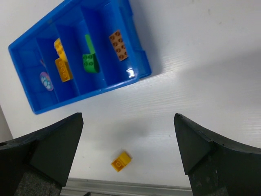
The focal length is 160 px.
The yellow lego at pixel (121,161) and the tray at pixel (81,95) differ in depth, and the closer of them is the tray.
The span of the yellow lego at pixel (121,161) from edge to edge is 3.2 centimeters.
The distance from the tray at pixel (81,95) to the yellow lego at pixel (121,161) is 20.9 centimeters.
